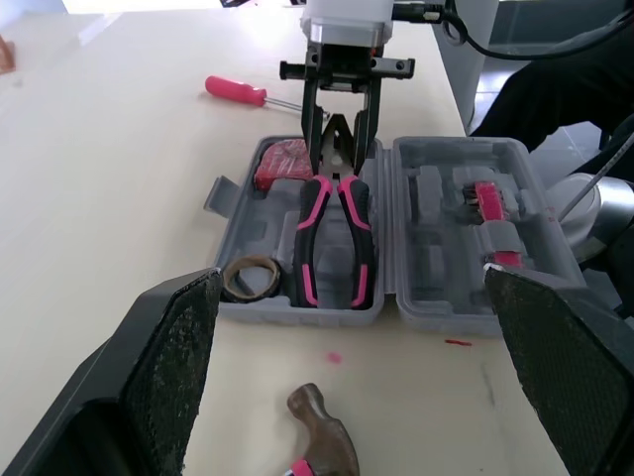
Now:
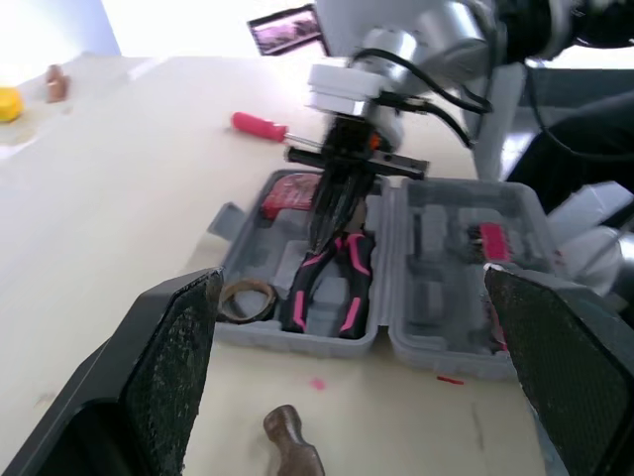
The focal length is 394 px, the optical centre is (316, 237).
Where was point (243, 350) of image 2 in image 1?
[254, 330]
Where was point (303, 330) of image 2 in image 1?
[312, 305]
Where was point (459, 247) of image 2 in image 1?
[455, 208]
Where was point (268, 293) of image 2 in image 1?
[273, 268]
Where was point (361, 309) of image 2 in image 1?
[368, 281]
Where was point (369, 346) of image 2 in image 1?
[377, 314]
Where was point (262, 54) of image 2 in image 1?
[223, 4]
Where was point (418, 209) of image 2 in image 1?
[412, 171]
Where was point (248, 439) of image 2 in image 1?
[272, 416]
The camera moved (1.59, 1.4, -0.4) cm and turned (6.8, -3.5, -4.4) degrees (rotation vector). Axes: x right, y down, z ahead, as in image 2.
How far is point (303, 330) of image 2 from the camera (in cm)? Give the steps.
Match in image 1: (312, 305)
Lens distortion: small
Without the rotation = (312, 305) rotated by (-6.8, 3.5, 4.4) degrees = (329, 355)
Disparity in x = 329 - 303 = 26 px
Pixels from centre = 329 - 316 = 13 px
Depth = (focal length * move right - pixels from centre * move ahead) / disparity = (394 * 1.59 - 13 * (-0.4)) / 26 = (626.46 - (-5.2)) / 26 = 631.66 / 26 = 24.3 cm
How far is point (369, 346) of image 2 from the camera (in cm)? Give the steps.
Match in image 1: (377, 314)
Lens distortion: small
Without the rotation = (377, 314) rotated by (-6.8, 3.5, 4.4) degrees = (396, 371)
Disparity in x = 396 - 369 = 27 px
Pixels from centre = 396 - 316 = 80 px
Depth = (focal length * move right - pixels from centre * move ahead) / disparity = (394 * 1.59 - 80 * (-0.4)) / 27 = (626.46 - (-32)) / 27 = 658.46 / 27 = 24.4 cm
